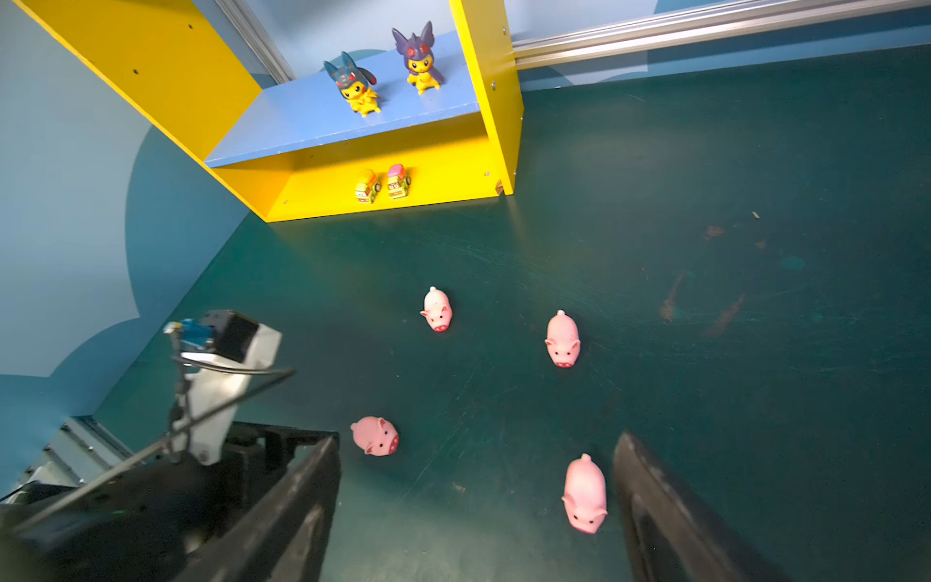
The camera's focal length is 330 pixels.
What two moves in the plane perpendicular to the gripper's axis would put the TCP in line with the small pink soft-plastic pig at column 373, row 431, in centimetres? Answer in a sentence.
In gripper coordinates, pointing the fingers straight at the small pink soft-plastic pig at column 373, row 431 calls for a shift of 9.9 cm to the left and 20.2 cm down.
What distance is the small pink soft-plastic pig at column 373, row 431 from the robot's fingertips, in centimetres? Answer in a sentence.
Right now, the small pink soft-plastic pig at column 373, row 431 is 28.3 cm from the gripper tips.
